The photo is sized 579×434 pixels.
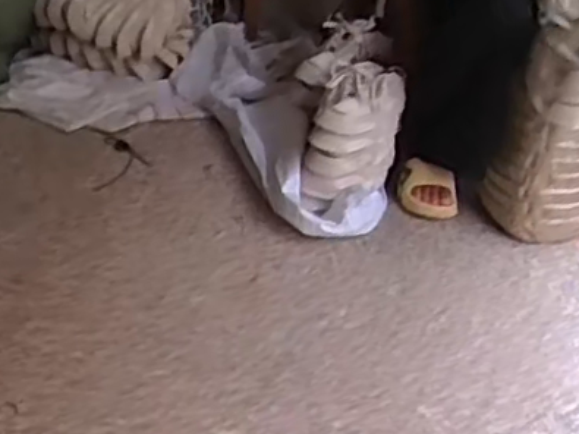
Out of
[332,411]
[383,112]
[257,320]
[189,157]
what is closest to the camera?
[332,411]

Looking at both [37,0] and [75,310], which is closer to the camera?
[75,310]

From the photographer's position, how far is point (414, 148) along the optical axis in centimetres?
172.5

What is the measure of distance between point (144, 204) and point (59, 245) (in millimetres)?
212

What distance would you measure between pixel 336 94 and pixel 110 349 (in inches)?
24.18

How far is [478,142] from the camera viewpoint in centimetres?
157.9

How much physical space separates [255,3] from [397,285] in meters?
0.954

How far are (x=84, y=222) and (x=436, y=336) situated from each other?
646 millimetres

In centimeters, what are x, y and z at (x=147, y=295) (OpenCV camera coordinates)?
(-22.4, 12.3, 132.3)

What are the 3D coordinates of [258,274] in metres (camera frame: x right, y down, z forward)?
(-0.051, 0.095, 1.388)

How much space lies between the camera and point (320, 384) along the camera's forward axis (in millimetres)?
1212

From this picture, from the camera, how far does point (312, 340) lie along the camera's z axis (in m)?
1.287

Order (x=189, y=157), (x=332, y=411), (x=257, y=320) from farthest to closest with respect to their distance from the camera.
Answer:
1. (x=189, y=157)
2. (x=257, y=320)
3. (x=332, y=411)

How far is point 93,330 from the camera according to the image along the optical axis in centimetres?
124.7

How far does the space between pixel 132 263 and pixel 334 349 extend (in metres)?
0.363

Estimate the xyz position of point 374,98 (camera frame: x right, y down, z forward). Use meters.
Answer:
(0.152, -0.212, 1.524)

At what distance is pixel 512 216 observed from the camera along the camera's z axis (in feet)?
5.061

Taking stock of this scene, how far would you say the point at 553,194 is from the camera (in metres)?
1.514

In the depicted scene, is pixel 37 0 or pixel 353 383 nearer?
pixel 353 383

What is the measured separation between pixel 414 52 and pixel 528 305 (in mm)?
566

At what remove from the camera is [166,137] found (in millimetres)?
1748

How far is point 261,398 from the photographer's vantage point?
1.185m

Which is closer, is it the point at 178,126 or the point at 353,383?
the point at 353,383
